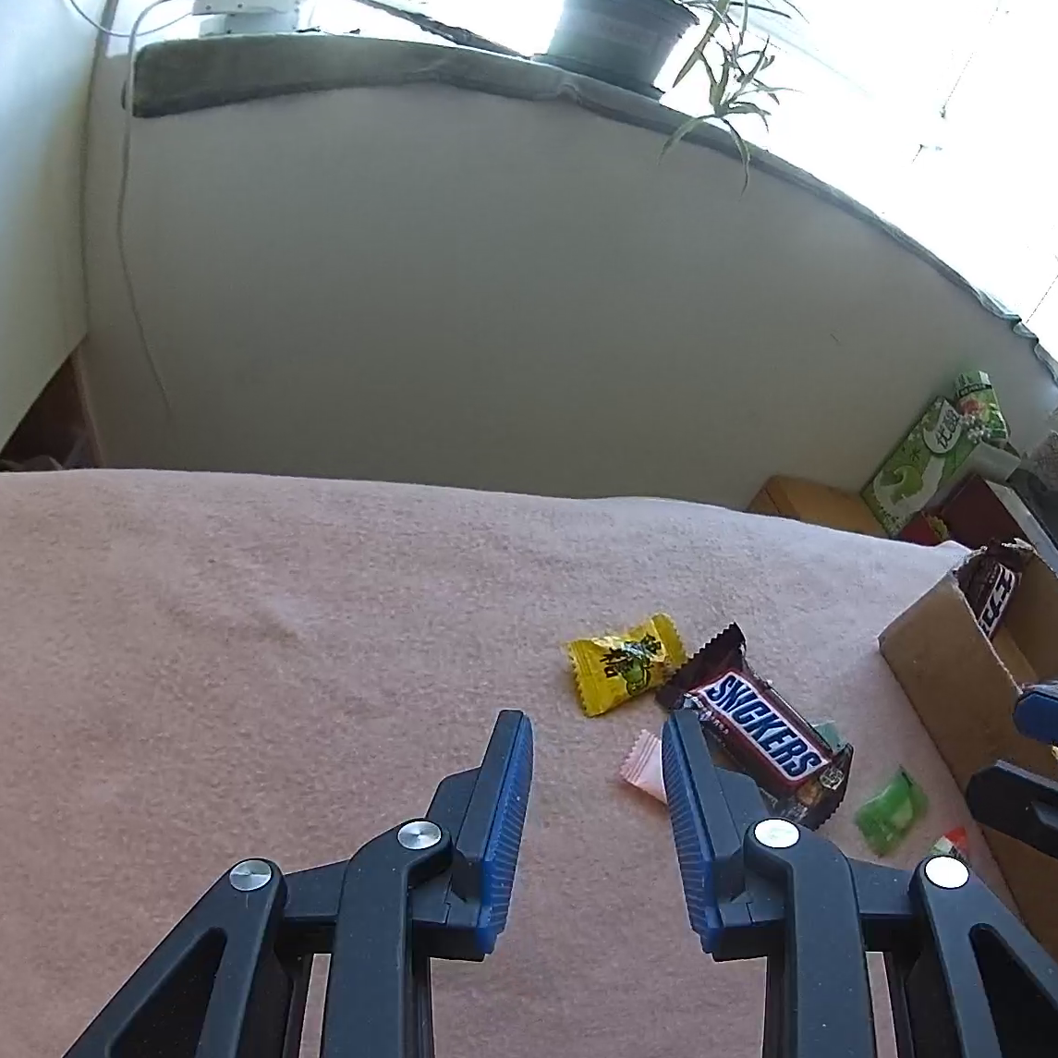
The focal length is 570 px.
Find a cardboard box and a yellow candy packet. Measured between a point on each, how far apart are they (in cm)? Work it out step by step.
Cardboard box: at (965, 682), depth ≈ 22.5 cm
Yellow candy packet: at (636, 661), depth ≈ 20.9 cm
Gap across the image ≈ 16.0 cm
Depth gap = 22.5 − 20.9 = 1.6 cm
Straight-line distance = √(gap across the image² + depth gap²) = √(16.0² + 1.6²) = 16.1 cm
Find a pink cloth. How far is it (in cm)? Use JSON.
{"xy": [133, 682], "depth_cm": 13.8}
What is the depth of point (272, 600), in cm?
17.8
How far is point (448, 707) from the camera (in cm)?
18.1
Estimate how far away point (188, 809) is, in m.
0.12
